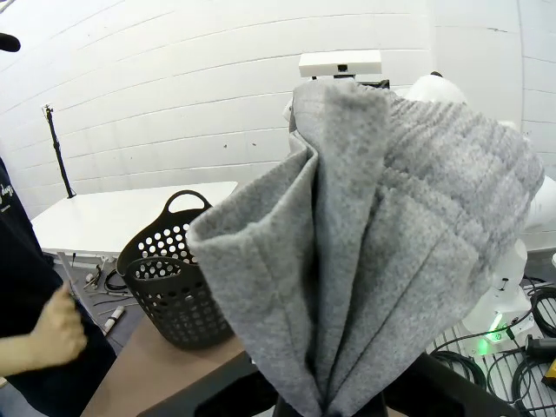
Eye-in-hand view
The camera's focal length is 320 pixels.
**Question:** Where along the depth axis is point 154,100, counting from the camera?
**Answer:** 1.66 m

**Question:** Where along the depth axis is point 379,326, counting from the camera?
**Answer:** 0.07 m

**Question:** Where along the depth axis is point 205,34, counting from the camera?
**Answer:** 1.47 m

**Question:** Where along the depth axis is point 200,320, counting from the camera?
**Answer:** 0.53 m

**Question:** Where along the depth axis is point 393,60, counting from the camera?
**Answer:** 1.40 m

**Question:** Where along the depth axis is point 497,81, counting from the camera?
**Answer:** 1.31 m

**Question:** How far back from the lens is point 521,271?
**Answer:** 0.51 m

